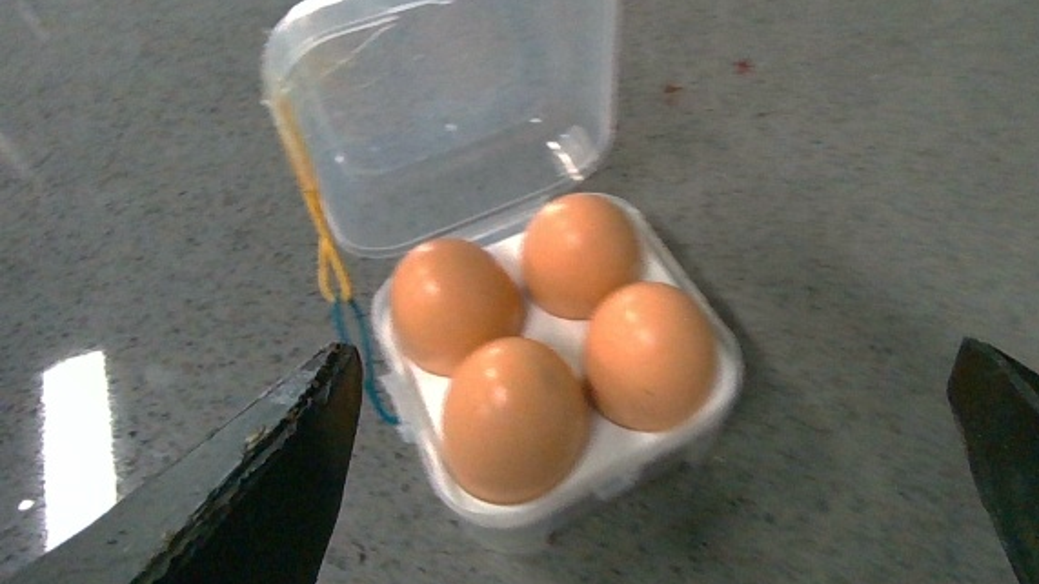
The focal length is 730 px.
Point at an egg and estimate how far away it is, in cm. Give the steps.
Location: (455, 301)
Edges: (395, 334), (501, 268)
Apparent size = sqrt((501 - 395)^2 + (334 - 268)^2) = 125 px
Actual size: about 3.9 cm
Depth = focal length * actual size / apparent size = 730 * 3.9 / 125 = 22.8 cm
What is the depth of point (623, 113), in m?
0.369
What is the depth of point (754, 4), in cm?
43.3
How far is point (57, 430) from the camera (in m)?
0.258
